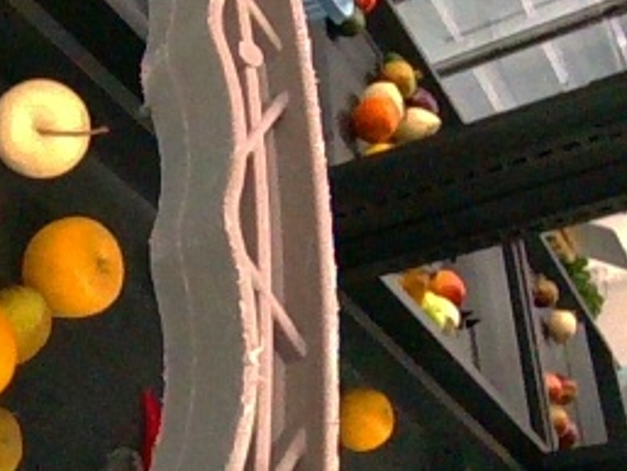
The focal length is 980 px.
Give me the range from the camera to the surface at (486, 159). No need to be exact. Say it as you would aloud.
One hundred nine centimetres.

How much distance separates the camera from the surface at (559, 194)? No need to be exact. Say it as you would aloud.
One hundred twelve centimetres.

Say how far the surface at (230, 3) is from the surface at (486, 159). No need to be exact. Say it as you would aloud.
One hundred two centimetres.

